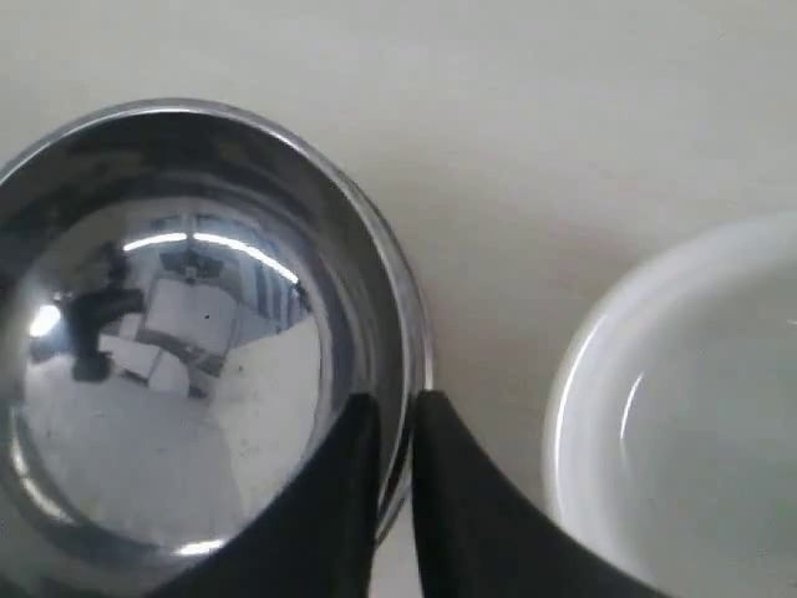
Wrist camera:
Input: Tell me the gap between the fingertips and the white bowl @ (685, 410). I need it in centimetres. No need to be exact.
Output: 12
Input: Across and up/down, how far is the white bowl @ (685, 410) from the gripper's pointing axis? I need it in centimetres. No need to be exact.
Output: right by 9, then down by 4
